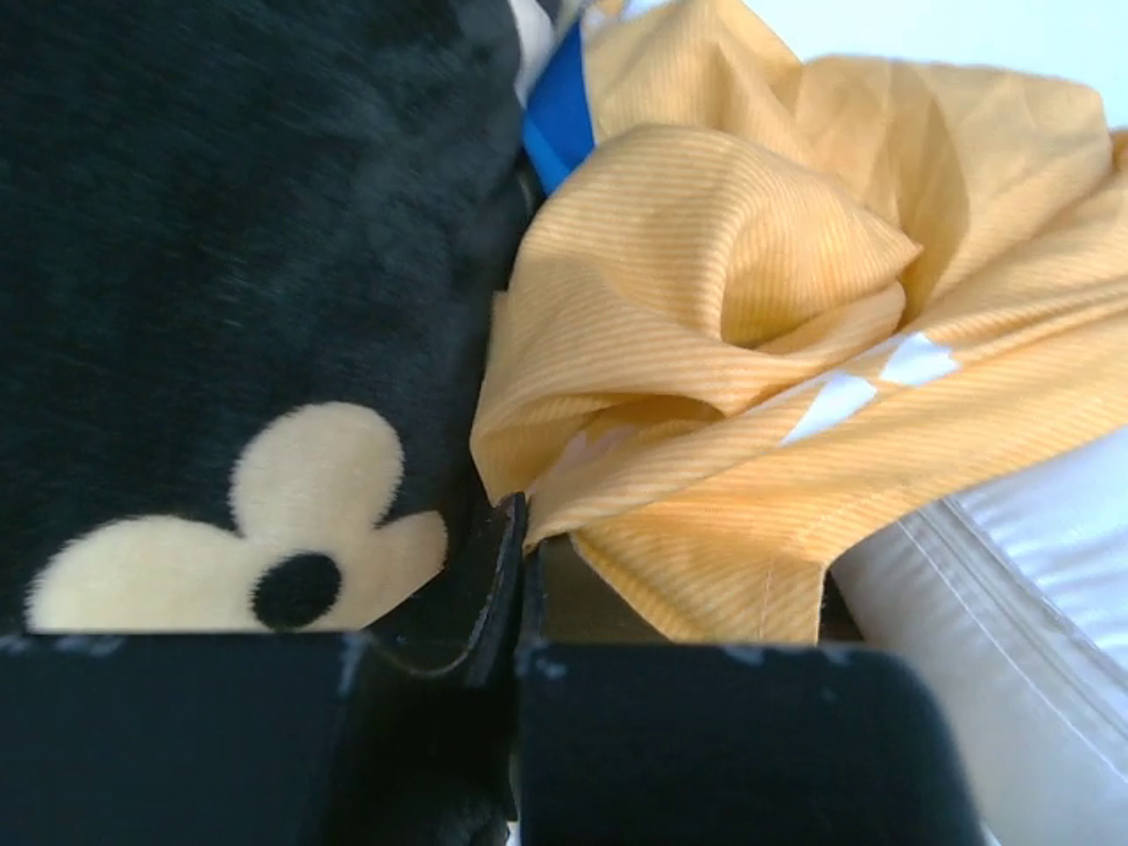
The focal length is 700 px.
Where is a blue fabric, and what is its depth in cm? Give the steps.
Location: (557, 115)
Edge pixels: (525, 113), (587, 105)
Span in the image = √((587 − 525)² + (113 − 105)²) = 63 px
Real span ≈ 2.1 cm
Distance = focal length × real span / span in the image = 700 × 2.1 / 63 = 23.3 cm
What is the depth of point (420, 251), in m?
0.21
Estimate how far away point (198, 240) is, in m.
0.17
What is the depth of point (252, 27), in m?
0.17
